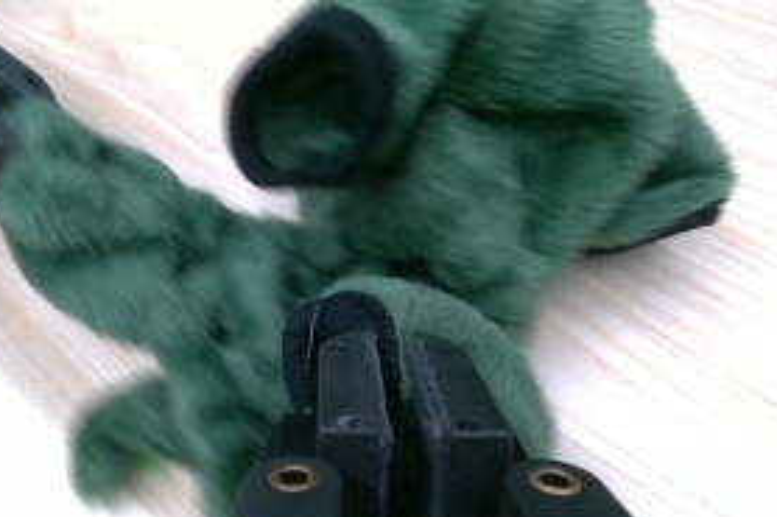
Q: From the camera's view, does the fuzzy green cloth at (484, 135) sit to the right or to the left of the black cuff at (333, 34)?
A: right
Q: I'm curious, is the black cuff wider than 4.9 centimeters? Answer yes or no.
A: no
